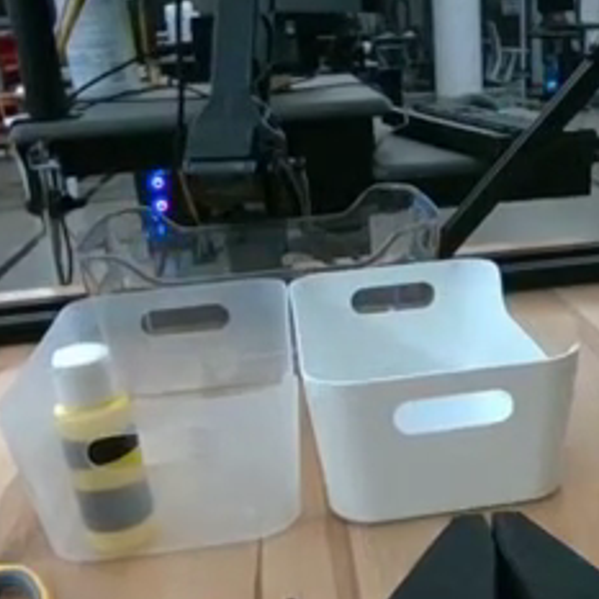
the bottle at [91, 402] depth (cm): 37
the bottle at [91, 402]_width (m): 0.03
